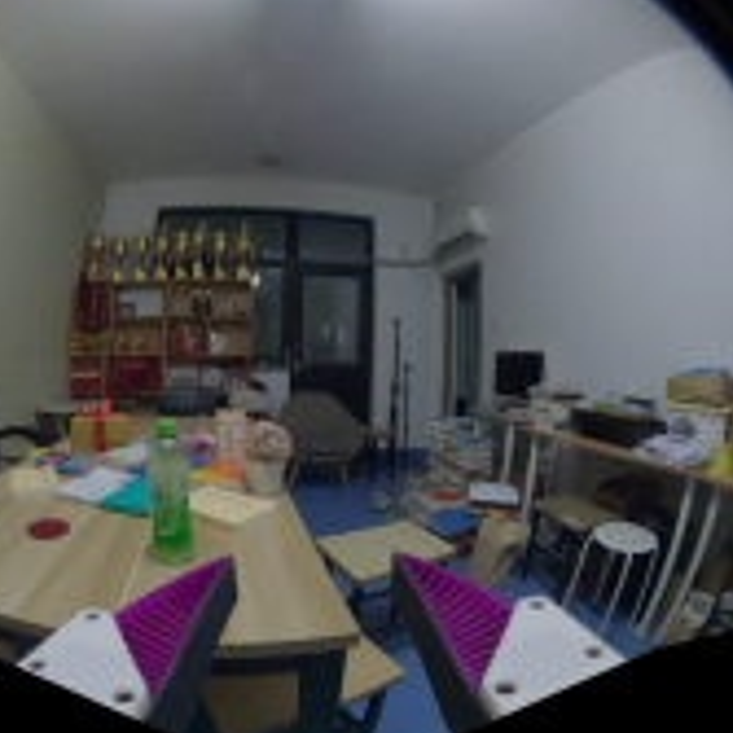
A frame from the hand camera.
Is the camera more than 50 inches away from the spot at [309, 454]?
yes
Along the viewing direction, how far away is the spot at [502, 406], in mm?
2905 millimeters from the camera.
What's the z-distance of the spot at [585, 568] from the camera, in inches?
Roughly 62.9 inches from the viewpoint.
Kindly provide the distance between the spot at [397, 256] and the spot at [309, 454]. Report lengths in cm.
That's roughly 239.3 centimeters.
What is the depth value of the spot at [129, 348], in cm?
Around 307.6 centimeters.
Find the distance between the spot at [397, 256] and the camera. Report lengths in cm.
Estimated at 415.9 centimeters.
